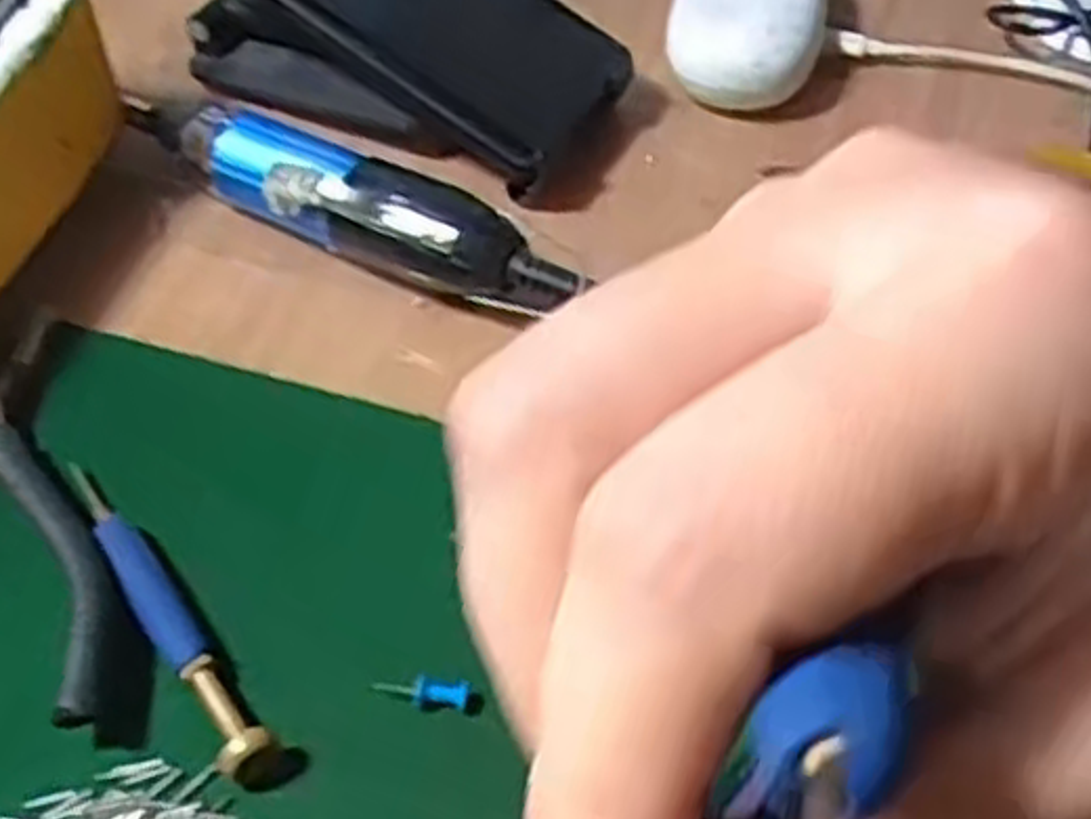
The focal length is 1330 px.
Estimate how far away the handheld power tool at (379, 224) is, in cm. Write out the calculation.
Opposite edges: (176, 141), (580, 291)
Actual size across the view ≈ 13.8 cm
Apparent size = √((580 - 176)² + (291 - 141)²) = 431 px
Distance from the camera = focal length · actual size / apparent size = 1330 · 13.8 / 431 = 42.6 cm
